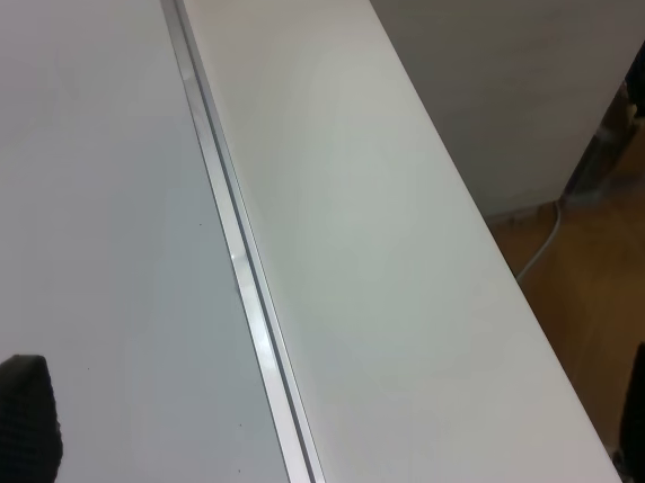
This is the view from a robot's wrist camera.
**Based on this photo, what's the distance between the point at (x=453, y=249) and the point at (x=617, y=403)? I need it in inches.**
The point at (x=453, y=249) and the point at (x=617, y=403) sit about 32.8 in from each other.

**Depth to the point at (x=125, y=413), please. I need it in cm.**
In camera coordinates, the point at (x=125, y=413) has a depth of 35.8 cm.

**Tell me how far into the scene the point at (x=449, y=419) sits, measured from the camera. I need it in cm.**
The point at (x=449, y=419) lies at roughly 36.4 cm from the camera.

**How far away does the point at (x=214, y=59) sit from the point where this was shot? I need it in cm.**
Along the camera's viewing axis, the point at (x=214, y=59) is 52.8 cm out.

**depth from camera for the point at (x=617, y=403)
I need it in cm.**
The point at (x=617, y=403) appears at a camera distance of 112.0 cm.

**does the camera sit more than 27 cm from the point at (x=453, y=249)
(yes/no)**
Yes.

